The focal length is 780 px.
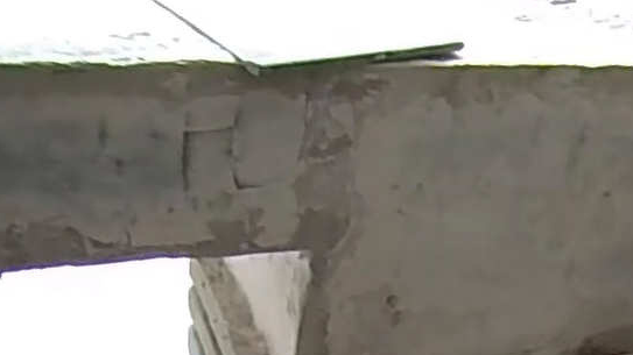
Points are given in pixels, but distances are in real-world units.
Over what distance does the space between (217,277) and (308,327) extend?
0.466 ft

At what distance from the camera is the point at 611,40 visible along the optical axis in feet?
1.26

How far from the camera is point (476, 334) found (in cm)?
38.4

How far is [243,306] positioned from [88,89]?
204 millimetres

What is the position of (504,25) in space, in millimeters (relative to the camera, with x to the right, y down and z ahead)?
(90, -73, 376)

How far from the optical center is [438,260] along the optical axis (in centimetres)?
35.5

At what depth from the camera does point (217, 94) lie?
28.5 cm

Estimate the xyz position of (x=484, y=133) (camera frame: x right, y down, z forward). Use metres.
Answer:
(0.072, -0.019, 0.337)

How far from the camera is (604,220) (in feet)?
1.26

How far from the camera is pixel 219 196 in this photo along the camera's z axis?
0.988 ft

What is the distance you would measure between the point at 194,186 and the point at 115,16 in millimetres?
75

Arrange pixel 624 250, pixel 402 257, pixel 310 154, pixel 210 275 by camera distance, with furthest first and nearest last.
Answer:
pixel 210 275
pixel 624 250
pixel 402 257
pixel 310 154

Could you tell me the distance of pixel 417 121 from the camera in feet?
1.06

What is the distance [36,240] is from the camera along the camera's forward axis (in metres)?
0.28

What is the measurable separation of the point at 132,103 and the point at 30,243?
0.06 m

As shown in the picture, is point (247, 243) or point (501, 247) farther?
point (501, 247)

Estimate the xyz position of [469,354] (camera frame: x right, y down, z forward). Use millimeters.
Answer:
(76, 88, 388)

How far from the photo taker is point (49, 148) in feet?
0.88

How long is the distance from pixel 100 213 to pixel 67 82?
2.00 inches

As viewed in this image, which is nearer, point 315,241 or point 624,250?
point 315,241

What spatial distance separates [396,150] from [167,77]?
102 mm

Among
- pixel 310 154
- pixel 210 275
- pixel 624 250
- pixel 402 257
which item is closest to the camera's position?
pixel 310 154

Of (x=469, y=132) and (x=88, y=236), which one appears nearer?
(x=88, y=236)
